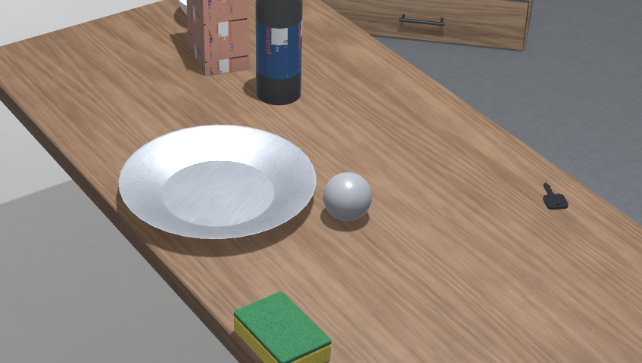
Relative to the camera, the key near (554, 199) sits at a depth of 1.59 m.
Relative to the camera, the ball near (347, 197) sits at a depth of 1.51 m.
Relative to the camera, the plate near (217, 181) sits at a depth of 1.60 m.
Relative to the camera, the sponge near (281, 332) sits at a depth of 1.35 m.
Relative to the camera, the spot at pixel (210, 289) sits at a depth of 1.45 m.
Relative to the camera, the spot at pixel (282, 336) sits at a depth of 1.35 m.
